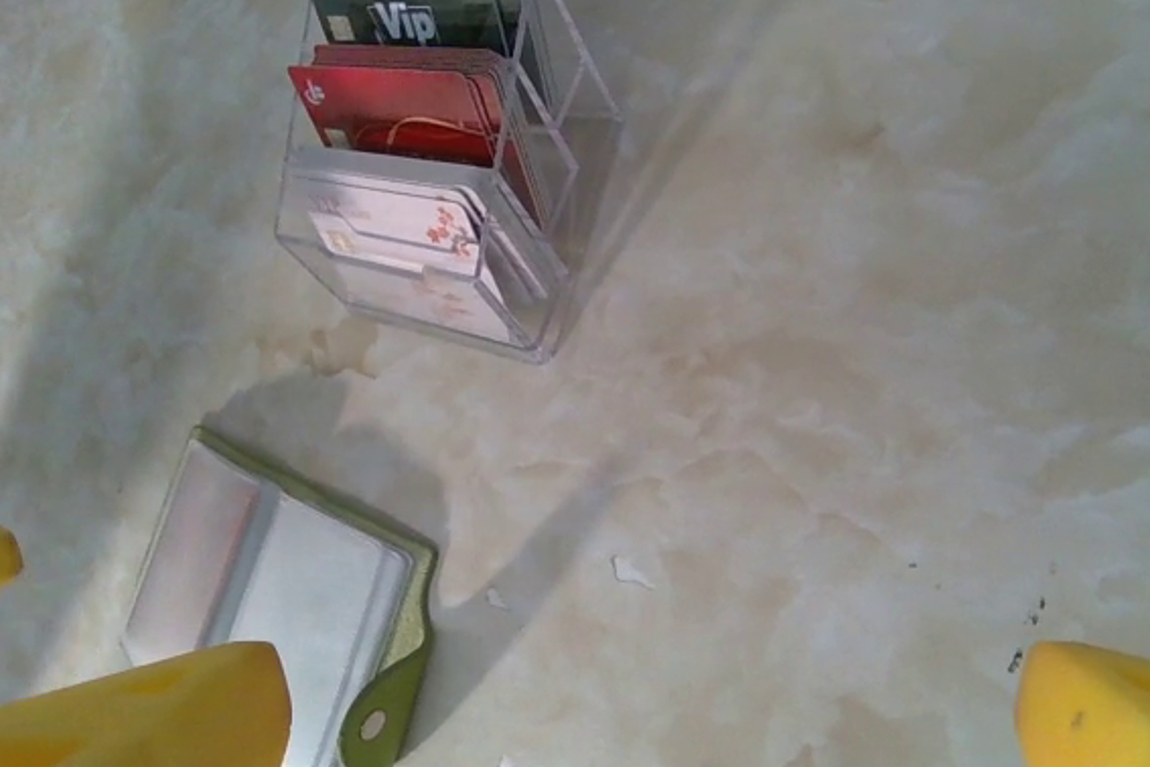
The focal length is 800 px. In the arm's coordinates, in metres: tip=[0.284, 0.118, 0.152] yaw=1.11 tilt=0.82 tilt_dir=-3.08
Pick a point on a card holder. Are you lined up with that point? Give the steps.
Card holder: at (368, 220)
Going straight down, the gripper lands at: (895, 622)
Error right in the picture: about -0.158 m
Error up in the picture: about 0.131 m
Picture right, in the arm's axes = (cos(yaw), sin(yaw)) = (cos(1.11), sin(1.11)) = (0.445, 0.896)
Picture up, in the arm's axes = (-sin(yaw), cos(yaw)) = (-0.896, 0.445)
Move = error right * picture right + error up * picture up = -0.158 * (0.445, 0.896) + 0.131 * (-0.896, 0.445) = (-0.188, -0.083) m
New position = tip + move = (0.284, 0.118) + (-0.188, -0.083) = (0.096, 0.035) m
Distance to move = sqrt((-0.188)^2 + (-0.083)^2) = 0.206 m
Lined up (within 0.02 m)? 0.206 >= 0.02, so no
